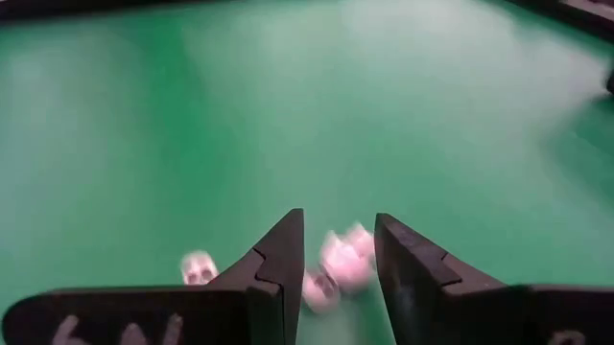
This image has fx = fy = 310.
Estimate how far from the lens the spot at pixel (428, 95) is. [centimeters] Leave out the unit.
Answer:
21.4
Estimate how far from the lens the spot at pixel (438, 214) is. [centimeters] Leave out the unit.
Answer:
14.1
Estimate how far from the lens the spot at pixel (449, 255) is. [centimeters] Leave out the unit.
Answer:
7.0
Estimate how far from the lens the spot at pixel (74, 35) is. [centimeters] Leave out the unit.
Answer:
27.5
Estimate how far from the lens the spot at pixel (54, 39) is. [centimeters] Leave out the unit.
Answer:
26.9
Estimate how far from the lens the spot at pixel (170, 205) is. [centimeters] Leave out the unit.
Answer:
14.4
